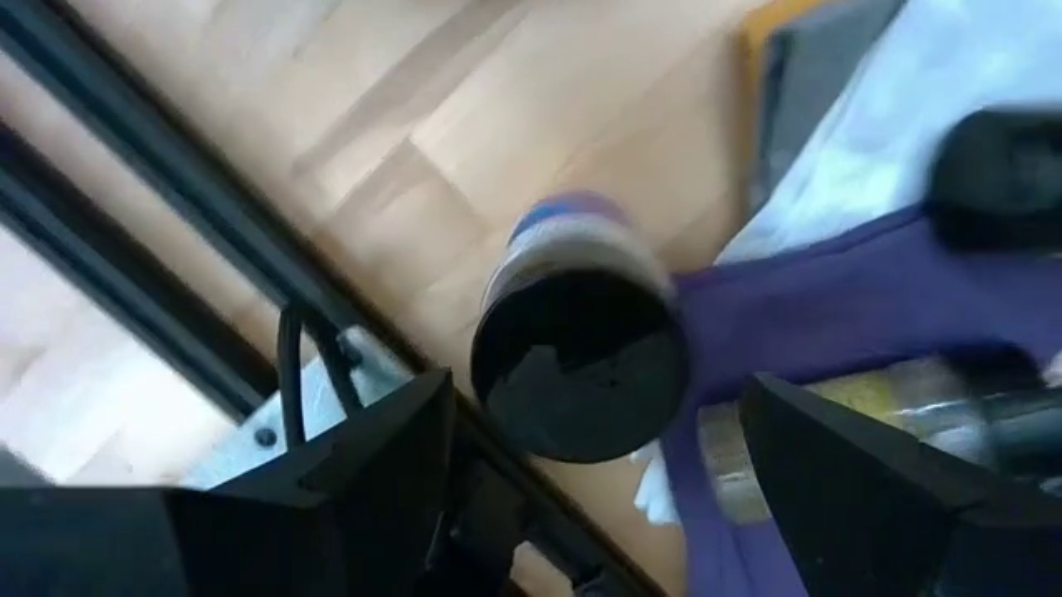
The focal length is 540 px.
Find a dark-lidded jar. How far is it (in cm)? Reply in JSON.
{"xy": [578, 359], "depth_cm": 10.6}
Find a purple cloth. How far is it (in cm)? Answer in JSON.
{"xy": [832, 315], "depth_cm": 18.8}
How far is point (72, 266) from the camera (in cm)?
20.4
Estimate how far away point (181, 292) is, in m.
0.216
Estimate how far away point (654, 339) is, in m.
0.103
